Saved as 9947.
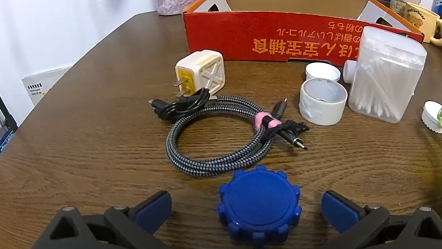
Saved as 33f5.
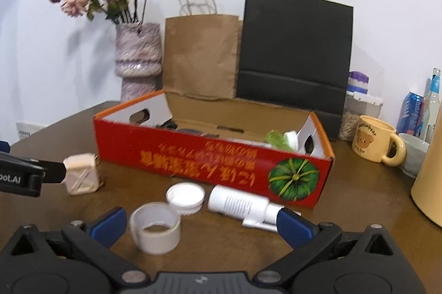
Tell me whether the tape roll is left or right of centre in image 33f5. left
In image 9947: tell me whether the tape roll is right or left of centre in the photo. right
